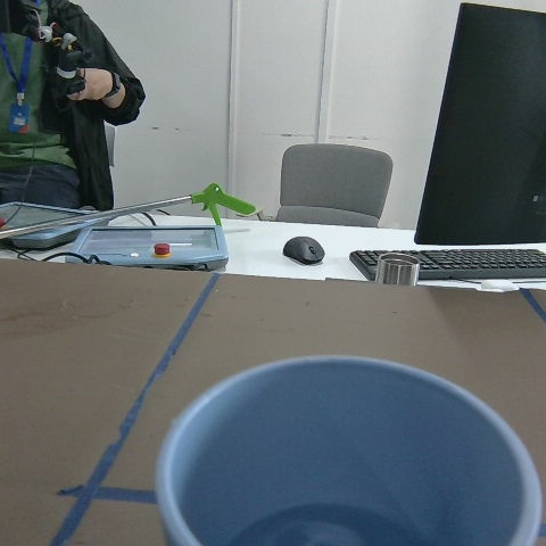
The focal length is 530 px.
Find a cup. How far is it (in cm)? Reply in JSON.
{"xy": [312, 449], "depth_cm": 15.6}
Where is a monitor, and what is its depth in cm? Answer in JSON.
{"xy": [545, 90], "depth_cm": 69.5}
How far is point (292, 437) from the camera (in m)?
0.155
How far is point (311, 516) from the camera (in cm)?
15.5
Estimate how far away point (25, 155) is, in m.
1.592
